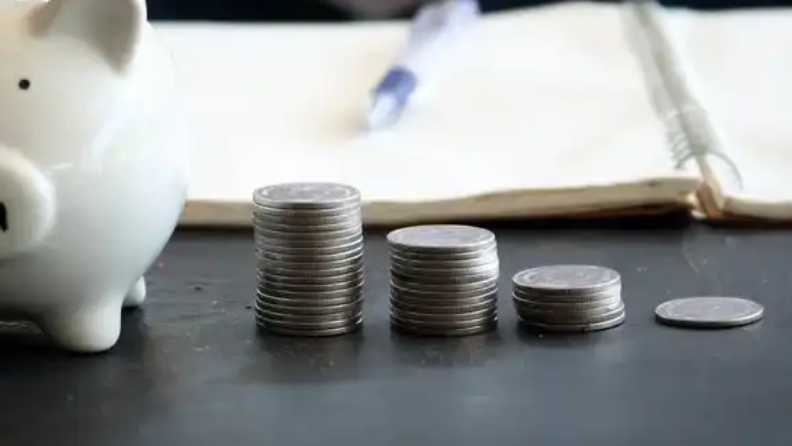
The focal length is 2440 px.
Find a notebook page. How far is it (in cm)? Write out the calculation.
Position in the image: (450, 141)
Edges: (190, 112), (660, 128)
Size in the image = sqrt((660 - 190)**2 + (128 - 112)**2) = 470 px
Physical size ~ 11.7 cm
Distance = focal length * physical size / size in the image = 2440 * 11.7 / 470 = 60.7 cm
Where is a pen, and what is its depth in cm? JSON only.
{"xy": [421, 55], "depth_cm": 66.1}
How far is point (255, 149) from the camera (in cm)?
58.9
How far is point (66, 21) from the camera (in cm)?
46.4
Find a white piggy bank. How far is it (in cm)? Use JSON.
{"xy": [11, 152], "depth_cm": 45.2}
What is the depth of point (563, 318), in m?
0.467
